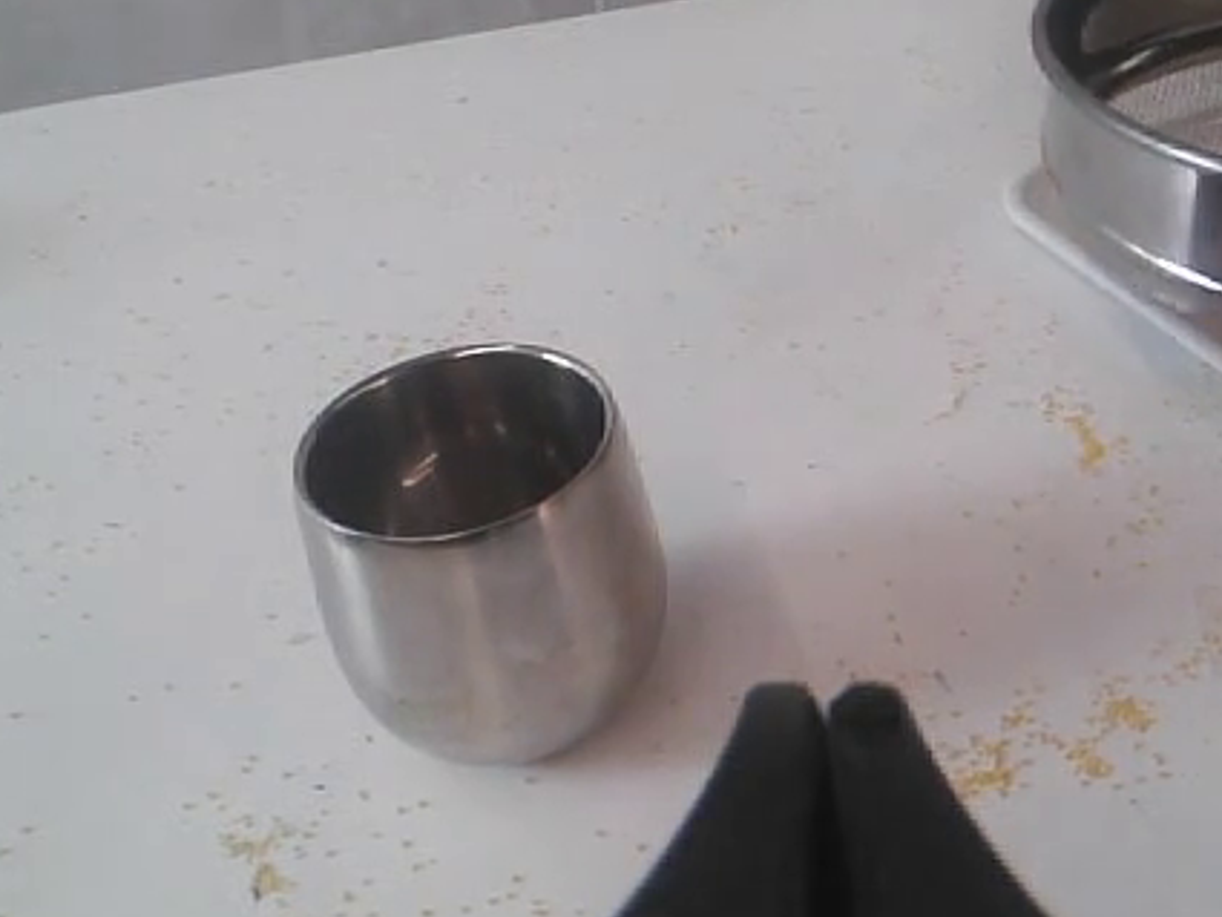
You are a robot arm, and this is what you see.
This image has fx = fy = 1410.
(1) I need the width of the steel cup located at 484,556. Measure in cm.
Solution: 6.9 cm.
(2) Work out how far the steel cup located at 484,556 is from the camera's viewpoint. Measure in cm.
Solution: 26.5 cm.
